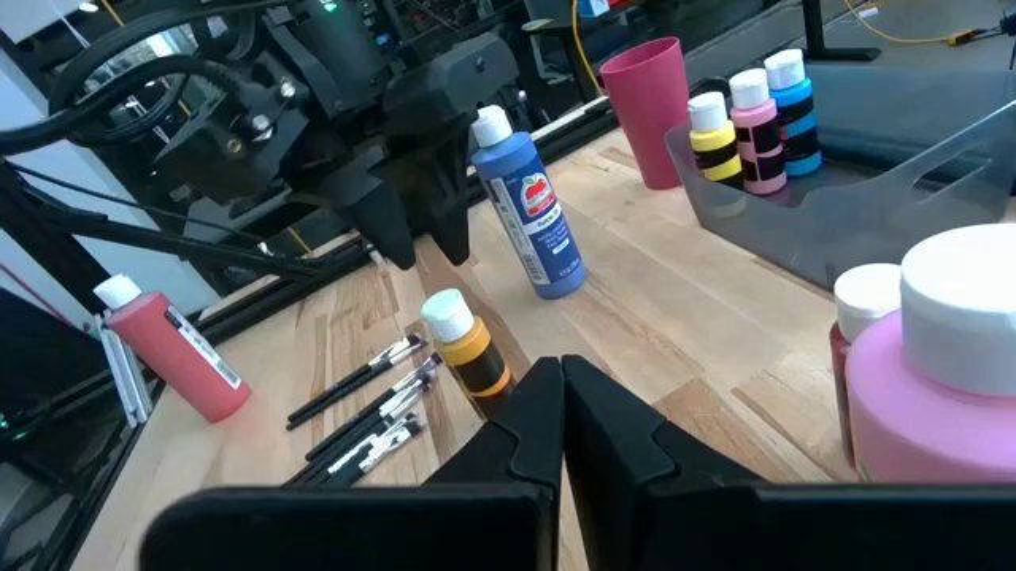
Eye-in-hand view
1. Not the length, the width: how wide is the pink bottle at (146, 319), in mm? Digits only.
51
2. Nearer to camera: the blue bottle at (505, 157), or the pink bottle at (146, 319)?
blue bottle
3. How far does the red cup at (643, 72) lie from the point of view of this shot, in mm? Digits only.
460
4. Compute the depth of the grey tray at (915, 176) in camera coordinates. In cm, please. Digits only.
26.9
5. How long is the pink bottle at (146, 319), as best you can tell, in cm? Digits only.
16.5
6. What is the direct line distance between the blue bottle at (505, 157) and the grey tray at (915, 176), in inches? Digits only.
9.9
